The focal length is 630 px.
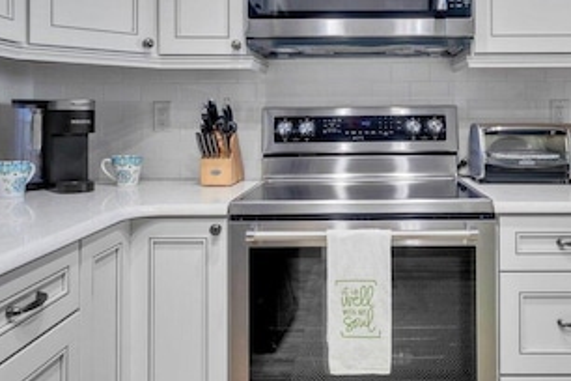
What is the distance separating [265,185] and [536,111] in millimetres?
1063

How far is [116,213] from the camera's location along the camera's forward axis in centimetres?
174

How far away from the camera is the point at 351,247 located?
1761 millimetres

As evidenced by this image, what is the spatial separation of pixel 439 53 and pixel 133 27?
1079 millimetres

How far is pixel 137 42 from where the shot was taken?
6.99 ft

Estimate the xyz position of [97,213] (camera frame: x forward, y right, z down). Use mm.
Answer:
(1694, -473, 56)

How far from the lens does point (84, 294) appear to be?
5.26 feet

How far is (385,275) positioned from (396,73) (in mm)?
908

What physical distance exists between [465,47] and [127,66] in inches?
46.4

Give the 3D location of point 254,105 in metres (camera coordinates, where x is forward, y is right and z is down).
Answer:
(2.43, -0.11, -0.33)

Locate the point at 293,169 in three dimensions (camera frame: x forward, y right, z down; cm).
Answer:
(234, 4, -8)

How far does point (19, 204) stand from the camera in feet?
6.21

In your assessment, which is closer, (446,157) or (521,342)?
(521,342)

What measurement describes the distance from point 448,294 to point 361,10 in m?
0.94

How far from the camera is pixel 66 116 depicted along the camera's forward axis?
211 cm

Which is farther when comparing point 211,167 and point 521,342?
point 211,167

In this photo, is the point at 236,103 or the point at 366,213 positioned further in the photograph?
the point at 236,103

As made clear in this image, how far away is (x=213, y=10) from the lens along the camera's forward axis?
2137 millimetres

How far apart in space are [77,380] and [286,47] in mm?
1224

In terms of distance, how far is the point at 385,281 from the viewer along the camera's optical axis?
1762 millimetres

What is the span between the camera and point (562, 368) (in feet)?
5.82
